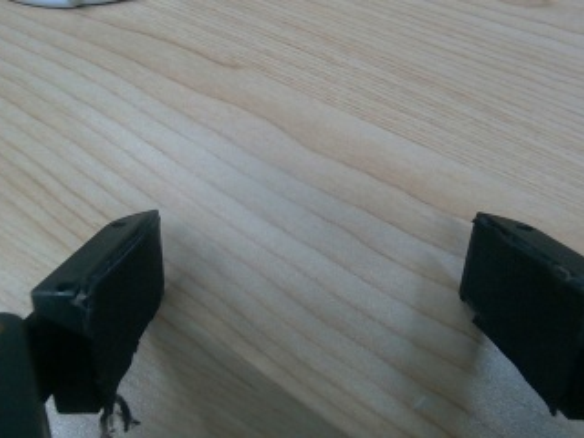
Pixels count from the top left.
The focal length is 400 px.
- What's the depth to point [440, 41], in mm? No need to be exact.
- Looks like 161 millimetres.
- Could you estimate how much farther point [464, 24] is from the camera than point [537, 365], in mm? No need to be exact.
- Point [464, 24] is farther by 93 millimetres.
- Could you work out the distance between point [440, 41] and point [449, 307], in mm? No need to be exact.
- About 109 millimetres.
